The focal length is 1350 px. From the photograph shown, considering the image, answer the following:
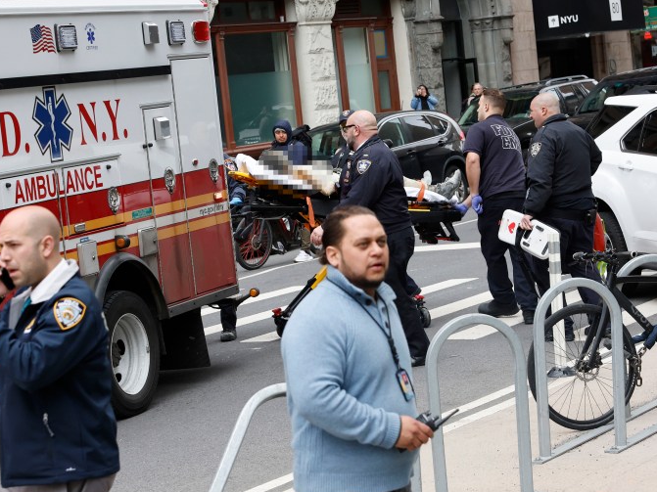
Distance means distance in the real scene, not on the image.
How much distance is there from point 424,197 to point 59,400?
8.55 meters

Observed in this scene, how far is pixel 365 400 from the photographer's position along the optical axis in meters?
4.23

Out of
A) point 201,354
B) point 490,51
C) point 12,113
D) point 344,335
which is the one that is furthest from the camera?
point 490,51

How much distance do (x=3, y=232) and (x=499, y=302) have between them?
311 inches

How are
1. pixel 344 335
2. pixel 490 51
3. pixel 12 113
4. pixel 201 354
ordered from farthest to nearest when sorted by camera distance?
pixel 490 51, pixel 201 354, pixel 12 113, pixel 344 335

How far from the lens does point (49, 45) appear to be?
9.03m

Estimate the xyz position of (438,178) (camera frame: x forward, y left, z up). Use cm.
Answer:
(2283, -186, 115)

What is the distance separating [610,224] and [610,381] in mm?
4554

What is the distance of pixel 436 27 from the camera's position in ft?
104

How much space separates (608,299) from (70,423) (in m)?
3.81

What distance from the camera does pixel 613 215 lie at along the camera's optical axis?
40.3 feet

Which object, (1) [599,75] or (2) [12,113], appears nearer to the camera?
(2) [12,113]

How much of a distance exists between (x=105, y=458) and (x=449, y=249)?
12761mm

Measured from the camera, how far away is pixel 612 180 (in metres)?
12.2

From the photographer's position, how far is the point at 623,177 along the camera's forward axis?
12098 millimetres

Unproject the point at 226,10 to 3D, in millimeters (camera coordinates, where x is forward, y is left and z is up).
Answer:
(27214, 2065, 4786)

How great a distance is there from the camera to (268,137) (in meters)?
28.0

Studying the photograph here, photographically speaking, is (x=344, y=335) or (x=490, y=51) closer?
(x=344, y=335)

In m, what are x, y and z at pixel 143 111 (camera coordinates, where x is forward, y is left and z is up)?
(9.91, 1.37, 1.00)

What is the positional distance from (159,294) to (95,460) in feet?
17.7

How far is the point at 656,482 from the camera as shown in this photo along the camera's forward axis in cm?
700

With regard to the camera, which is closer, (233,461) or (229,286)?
(233,461)

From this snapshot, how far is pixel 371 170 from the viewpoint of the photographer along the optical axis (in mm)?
9847
